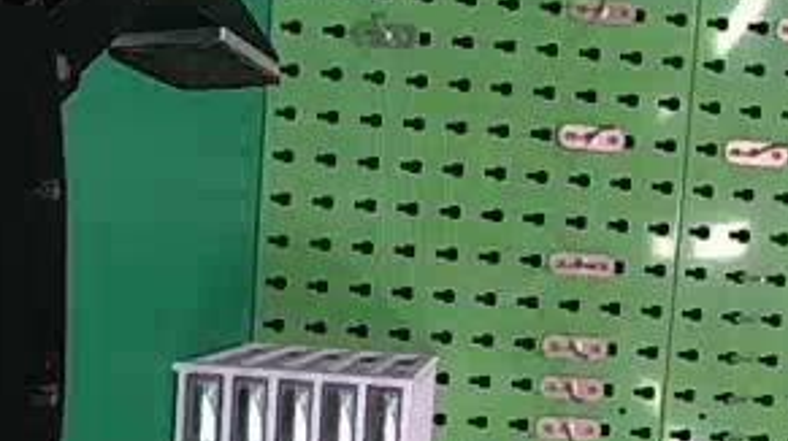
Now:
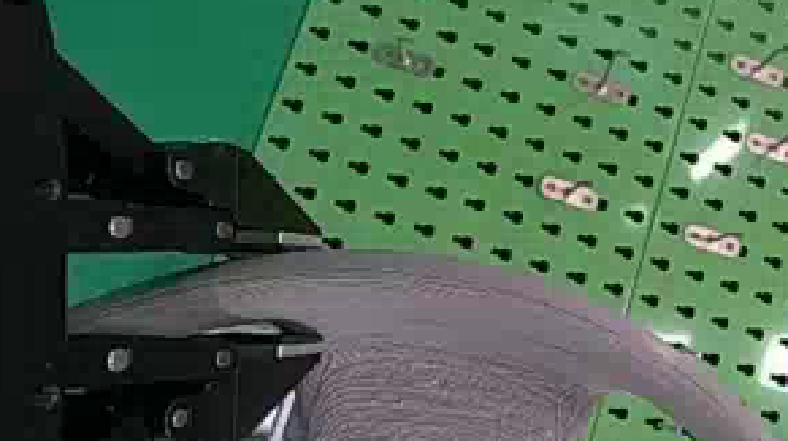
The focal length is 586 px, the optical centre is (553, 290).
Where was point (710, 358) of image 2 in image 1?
[776, 279]
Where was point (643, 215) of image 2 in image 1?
[675, 142]
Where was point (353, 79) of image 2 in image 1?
[338, 70]
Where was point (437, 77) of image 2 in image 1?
[424, 44]
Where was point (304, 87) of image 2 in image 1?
[292, 92]
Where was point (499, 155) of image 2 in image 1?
[510, 114]
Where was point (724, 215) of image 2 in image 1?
[765, 121]
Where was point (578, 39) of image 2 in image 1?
out of view
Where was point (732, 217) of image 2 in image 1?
[774, 122]
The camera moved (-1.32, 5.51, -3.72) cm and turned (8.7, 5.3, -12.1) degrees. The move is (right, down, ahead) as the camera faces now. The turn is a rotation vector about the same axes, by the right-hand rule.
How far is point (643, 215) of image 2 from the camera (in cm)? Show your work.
Same point in image 1: (675, 142)
Lens distortion: small
With the camera's turn undone = (675, 142) rotated by (-8.7, -5.3, 12.1) degrees = (635, 257)
Disparity in y = 257 - 215 = 42 px
Pixels from centre = 257 - 290 = -33 px
Depth = (focal length * move down - pixels from centre * move ahead) / disparity = (586 * 5.51 - (-33) * (-3.72)) / 42 = (3228.86 - 122.76) / 42 = 3106.1 / 42 = 74.0 cm
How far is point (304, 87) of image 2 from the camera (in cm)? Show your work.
Same point in image 1: (292, 92)
Lens distortion: small
With the camera's turn undone = (292, 92) rotated by (-8.7, -5.3, 12.1) degrees = (277, 125)
Disparity in y = 125 - 87 = 38 px
Pixels from centre = 125 - 290 = -165 px
Depth = (focal length * move down - pixels from centre * move ahead) / disparity = (586 * 5.51 - (-165) * (-3.72)) / 38 = (3228.86 - 613.8) / 38 = 2615.06 / 38 = 68.8 cm
